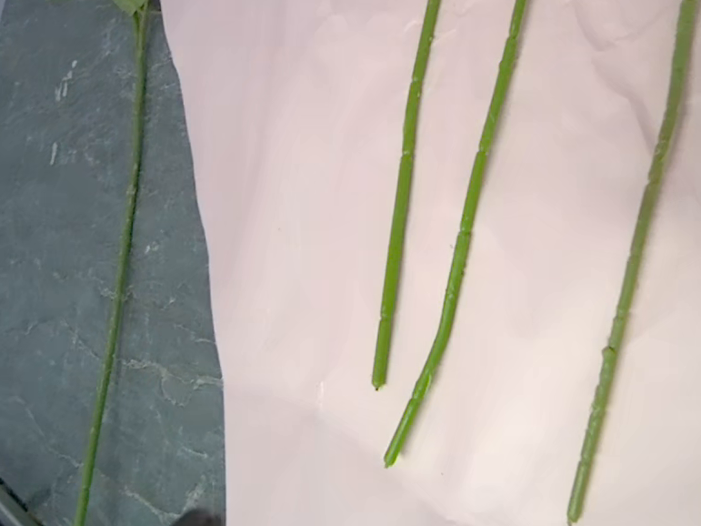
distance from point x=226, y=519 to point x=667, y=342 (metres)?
Approximately 0.258 metres.
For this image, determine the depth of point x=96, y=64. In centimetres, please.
Approximately 51.3 centimetres.
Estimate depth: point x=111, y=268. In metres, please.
Approximately 0.470 metres.
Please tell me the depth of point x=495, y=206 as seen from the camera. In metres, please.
Approximately 0.263 metres.
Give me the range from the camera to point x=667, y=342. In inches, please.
Approximately 8.3 inches.
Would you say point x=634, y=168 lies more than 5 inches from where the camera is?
Yes.
